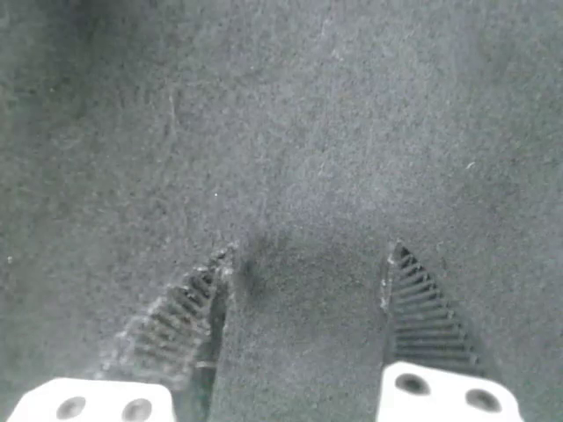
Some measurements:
Give me the depth of the spot at pixel (421,354). [cm] 8.7 centimetres
Give me the depth of the spot at pixel (339,157). [cm] 13.0 centimetres
Give me the depth of the spot at pixel (298,344). [cm] 13.9 centimetres
Give me the depth of the spot at pixel (243,263). [cm] 13.3 centimetres
Give me the depth of the spot at pixel (335,401). [cm] 14.2 centimetres
